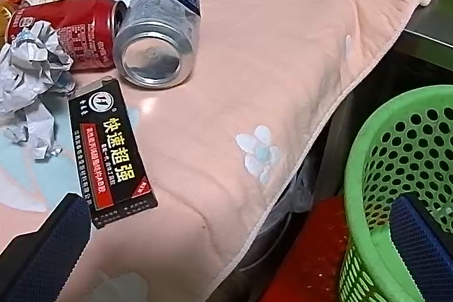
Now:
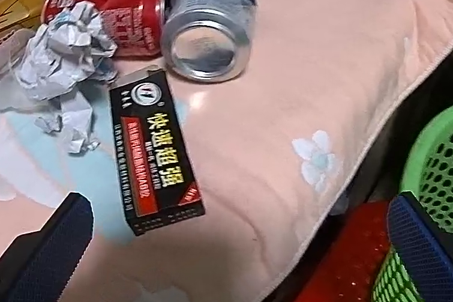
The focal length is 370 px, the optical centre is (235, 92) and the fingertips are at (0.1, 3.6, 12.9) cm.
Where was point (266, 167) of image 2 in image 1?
[210, 161]
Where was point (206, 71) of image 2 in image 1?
[155, 78]
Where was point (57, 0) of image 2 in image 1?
[18, 21]
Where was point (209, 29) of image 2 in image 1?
[155, 39]
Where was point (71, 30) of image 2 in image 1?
[30, 47]
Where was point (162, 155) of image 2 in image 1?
[116, 155]
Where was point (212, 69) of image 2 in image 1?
[160, 76]
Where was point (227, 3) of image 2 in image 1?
[171, 15]
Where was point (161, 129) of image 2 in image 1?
[114, 132]
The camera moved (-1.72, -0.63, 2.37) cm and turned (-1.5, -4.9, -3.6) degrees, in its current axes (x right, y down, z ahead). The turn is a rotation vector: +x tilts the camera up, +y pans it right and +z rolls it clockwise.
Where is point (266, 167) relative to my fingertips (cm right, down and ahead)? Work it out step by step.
In image 1: (210, 161)
Lens distortion: small
Corrected for the turn = (210, 161) rotated by (1.5, 4.9, 3.6) degrees = (238, 150)
Shift in x = 238 - 266 = -28 px
Pixels from centre = 238 - 235 = 3 px
Depth = (focal length × move right - pixels from centre × move ahead) / shift = (370 × (-1.72) - 3 × 2.37) / (-28) = (-636.4 - 7.11) / (-28) = -643.51 / (-28) = 23.0 cm
Right of the camera = (x - centre x) × depth / focal length = (266 - 235) × 23.0 / 370 = 1.9 cm
Down from the camera = (y - centre y) × depth / focal length = (167 - 92) × 23.0 / 370 = 4.7 cm
Offset = (right, down, depth) - fingertips = (1.9, 4.7, 23.0) - (0.1, 3.6, 12.9) = (1.8, 1.1, 10.1) cm
Between the fingers? no
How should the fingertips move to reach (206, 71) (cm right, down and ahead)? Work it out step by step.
In image 1: (155, 78)
Lens distortion: too large to triangulate
Depth ≈ 27.1 cm
Right of the camera = (x - centre x) × depth / focal length = (206 - 235) × 27.1 / 370 = -2.1 cm
Down from the camera = (y - centre y) × depth / focal length = (71 - 92) × 27.1 / 370 = -1.5 cm
Offset = (right, down, depth) - fingertips = (-2.1, -1.5, 27.1) - (0.1, 3.6, 12.9) = (-2.2, -5.1, 14.2) cm
Between the fingers? no
